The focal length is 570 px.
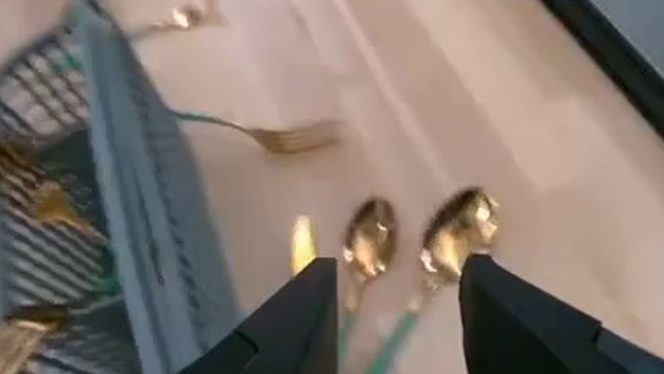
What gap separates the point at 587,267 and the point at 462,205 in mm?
91

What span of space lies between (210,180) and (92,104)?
0.208 metres

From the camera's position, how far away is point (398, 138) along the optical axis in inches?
17.25

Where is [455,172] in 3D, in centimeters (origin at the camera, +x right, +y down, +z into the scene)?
(8.9, -1.1, 41.7)

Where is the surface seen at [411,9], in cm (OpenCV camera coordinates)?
(6.9, -15.3, 49.9)

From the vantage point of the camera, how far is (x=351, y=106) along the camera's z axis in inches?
18.04

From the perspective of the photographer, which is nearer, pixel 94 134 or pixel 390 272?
pixel 94 134

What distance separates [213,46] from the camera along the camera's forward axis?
1.670 feet

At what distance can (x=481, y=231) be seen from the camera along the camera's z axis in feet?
1.231

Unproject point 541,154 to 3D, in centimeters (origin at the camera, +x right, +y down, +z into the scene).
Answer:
(15.2, -2.4, 41.5)

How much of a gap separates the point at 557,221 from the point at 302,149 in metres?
0.191

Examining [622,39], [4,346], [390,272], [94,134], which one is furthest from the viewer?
[622,39]

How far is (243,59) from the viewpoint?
1.631ft

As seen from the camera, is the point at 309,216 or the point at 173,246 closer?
the point at 173,246

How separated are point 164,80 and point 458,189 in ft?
0.874

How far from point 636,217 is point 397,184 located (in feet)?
0.535

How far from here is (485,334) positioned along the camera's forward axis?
0.090 meters

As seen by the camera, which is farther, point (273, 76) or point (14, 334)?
point (273, 76)

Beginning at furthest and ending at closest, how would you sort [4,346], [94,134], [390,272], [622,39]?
[622,39], [390,272], [4,346], [94,134]

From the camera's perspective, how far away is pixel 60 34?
33.7cm

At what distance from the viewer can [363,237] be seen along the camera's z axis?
0.386m

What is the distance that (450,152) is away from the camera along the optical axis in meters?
0.426

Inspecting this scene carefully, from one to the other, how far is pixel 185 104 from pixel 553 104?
0.962 ft
